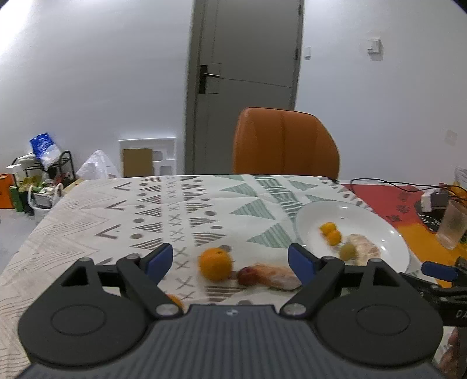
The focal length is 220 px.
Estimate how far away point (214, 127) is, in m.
1.64
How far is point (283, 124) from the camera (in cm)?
81.5
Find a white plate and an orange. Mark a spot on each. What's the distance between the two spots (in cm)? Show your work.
White plate: pixel (350, 219), depth ≈ 36.2 cm
Orange: pixel (214, 262), depth ≈ 24.3 cm
Difference in the image plane ≈ 24.5 cm
Depth difference = 36.2 - 24.3 = 11.9 cm
Straight-line distance = sqrt(difference in the image plane^2 + depth difference^2) = sqrt(24.5^2 + 11.9^2) = 27.2 cm
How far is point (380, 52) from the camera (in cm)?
72.5
